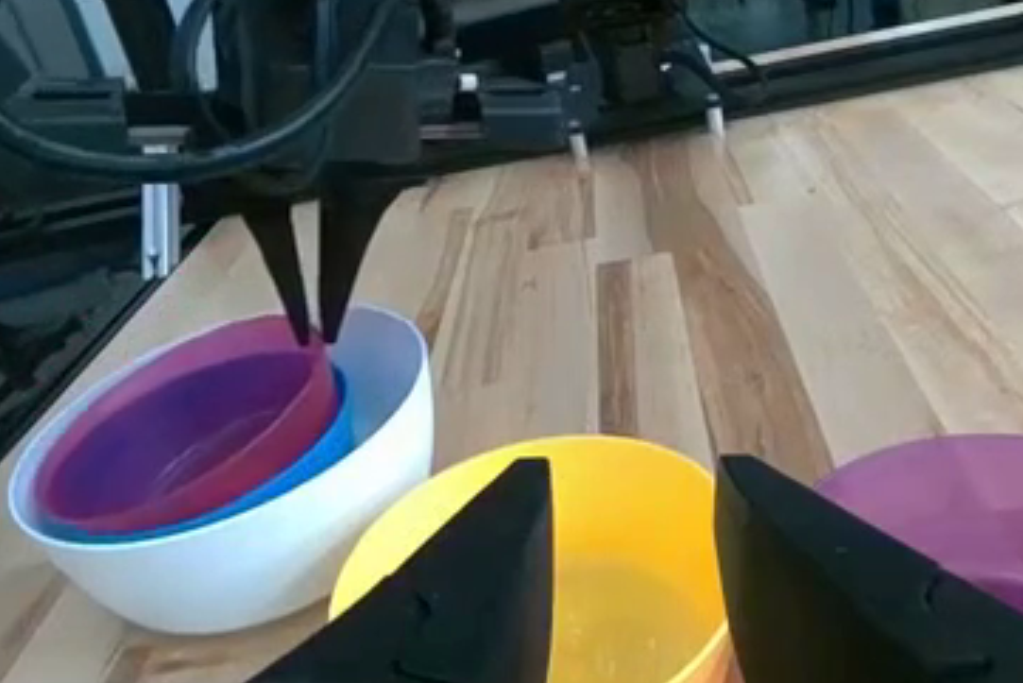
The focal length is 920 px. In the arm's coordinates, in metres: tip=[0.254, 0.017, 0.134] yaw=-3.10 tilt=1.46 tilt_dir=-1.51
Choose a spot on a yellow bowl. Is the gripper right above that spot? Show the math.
Yellow bowl: pixel (639, 656)
Where the gripper would land: below the picture
Offset right in the picture ≈ -0.016 m
Offset up in the picture ≈ 0.112 m
Picture right, in the arm's axes = (cos(yaw), sin(yaw)) = (cos(-3.10), sin(-3.10)) = (-0.999, -0.042)
Picture up, in the arm's axes = (-sin(yaw), cos(yaw)) = (0.042, -0.999)
Move = offset right * picture right + offset up * picture up = -0.016 * (-0.999, -0.042) + 0.112 * (0.042, -0.999) = (0.021, -0.111) m
Target = tip + move = (0.254, 0.017) + (0.021, -0.111) = (0.275, -0.094) m
Distance to move = sqrt(0.021^2 + (-0.111)^2) = 0.113 m
Lined up (within 0.02 m)? 0.113 >= 0.02, so no
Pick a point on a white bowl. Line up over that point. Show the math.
White bowl: pixel (216, 576)
Where the gripper would land: below the picture
Offset right in the picture ≈ -0.147 m
Offset up in the picture ≈ 0.140 m
Picture right, in the arm's axes = (cos(yaw), sin(yaw)) = (cos(-3.10), sin(-3.10)) = (-0.999, -0.042)
Picture up, in the arm's axes = (-sin(yaw), cos(yaw)) = (0.042, -0.999)
Move = offset right * picture right + offset up * picture up = -0.147 * (-0.999, -0.042) + 0.140 * (0.042, -0.999) = (0.153, -0.134) m
Target = tip + move = (0.254, 0.017) + (0.153, -0.134) = (0.407, -0.117) m
Distance to move = sqrt(0.153^2 + (-0.134)^2) = 0.203 m
Already lined up (within 0.02 m)? 0.203 >= 0.02, so no
